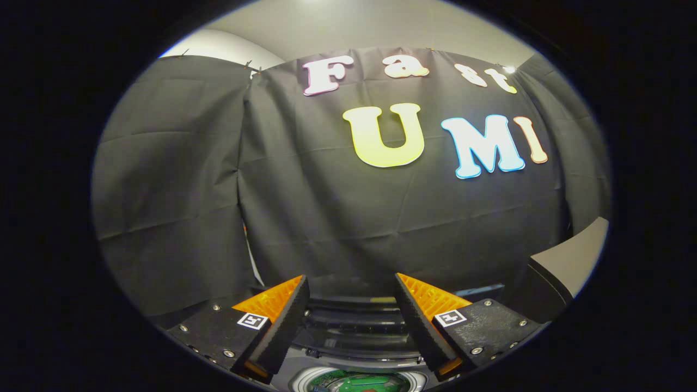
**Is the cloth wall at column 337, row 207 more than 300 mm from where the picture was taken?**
Yep

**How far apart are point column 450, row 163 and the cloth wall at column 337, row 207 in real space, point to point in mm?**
452 mm

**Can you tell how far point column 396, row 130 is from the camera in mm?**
615 mm

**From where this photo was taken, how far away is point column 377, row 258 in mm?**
583 mm

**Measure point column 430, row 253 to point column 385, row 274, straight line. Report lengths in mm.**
183 mm

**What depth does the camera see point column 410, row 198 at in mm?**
588 mm

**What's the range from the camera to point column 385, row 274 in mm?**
582 mm

